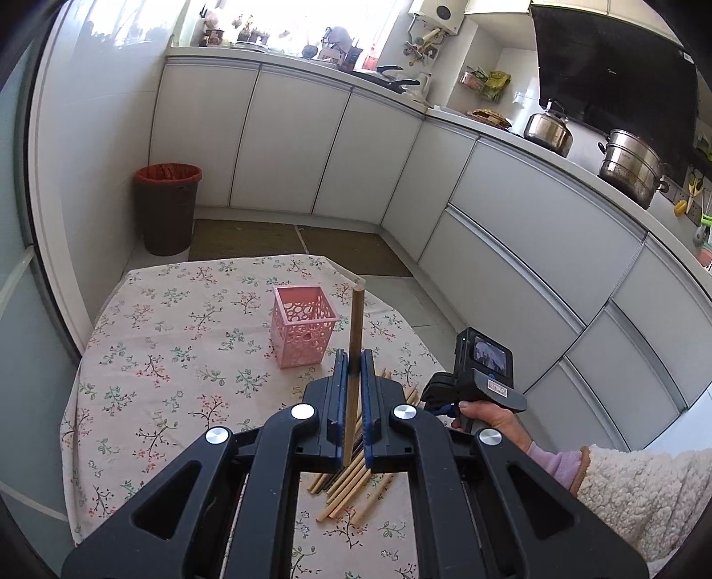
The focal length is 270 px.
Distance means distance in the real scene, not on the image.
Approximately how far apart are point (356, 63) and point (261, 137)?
0.911m

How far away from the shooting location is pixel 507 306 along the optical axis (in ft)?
2.673

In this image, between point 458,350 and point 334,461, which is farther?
point 458,350

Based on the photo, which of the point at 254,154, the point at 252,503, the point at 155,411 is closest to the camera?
the point at 252,503

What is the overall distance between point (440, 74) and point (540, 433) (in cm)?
199.0

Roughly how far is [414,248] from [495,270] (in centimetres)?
45.6

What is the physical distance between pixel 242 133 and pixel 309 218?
549 mm

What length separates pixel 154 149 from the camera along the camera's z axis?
76.7cm

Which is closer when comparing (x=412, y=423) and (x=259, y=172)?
(x=412, y=423)

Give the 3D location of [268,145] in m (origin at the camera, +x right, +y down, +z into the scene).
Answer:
(-0.365, -0.603, 0.979)

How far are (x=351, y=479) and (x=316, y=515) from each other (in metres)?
0.065

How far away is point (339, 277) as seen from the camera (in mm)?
593

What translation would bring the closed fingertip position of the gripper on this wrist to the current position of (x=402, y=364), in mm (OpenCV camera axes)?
(81, 95, 338)

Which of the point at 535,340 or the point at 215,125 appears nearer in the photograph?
the point at 535,340

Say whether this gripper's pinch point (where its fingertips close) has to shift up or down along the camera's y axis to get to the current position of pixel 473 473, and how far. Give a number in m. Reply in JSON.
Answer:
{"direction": "down", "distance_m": 0.017}

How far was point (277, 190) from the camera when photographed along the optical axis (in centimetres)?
113.8

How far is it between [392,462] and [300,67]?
1.196m

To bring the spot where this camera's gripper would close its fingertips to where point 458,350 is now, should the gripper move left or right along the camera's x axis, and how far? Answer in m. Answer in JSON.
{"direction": "right", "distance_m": 0.129}

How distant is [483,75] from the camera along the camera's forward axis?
113.0 centimetres

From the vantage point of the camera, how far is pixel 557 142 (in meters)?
0.777

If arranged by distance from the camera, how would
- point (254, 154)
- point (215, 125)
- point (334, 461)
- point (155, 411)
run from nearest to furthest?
1. point (334, 461)
2. point (155, 411)
3. point (215, 125)
4. point (254, 154)

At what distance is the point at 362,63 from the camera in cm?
126.6

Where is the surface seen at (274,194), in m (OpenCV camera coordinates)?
(-0.368, -0.435, 1.148)

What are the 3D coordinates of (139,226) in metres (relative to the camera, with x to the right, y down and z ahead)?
(-0.839, -0.251, 0.792)

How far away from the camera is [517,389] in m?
0.755

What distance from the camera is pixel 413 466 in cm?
6.6

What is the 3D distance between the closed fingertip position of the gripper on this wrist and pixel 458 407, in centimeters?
20.0
